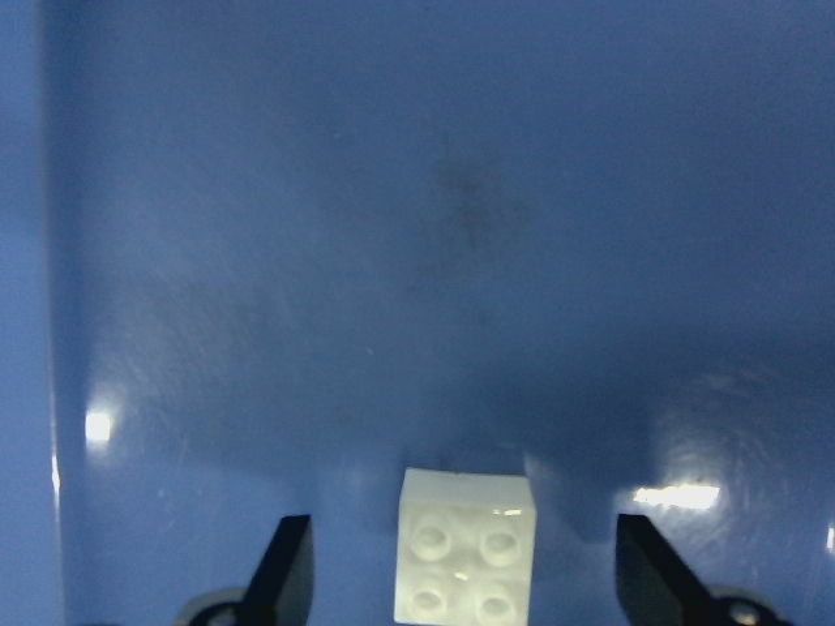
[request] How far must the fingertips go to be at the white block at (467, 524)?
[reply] 0.018 m
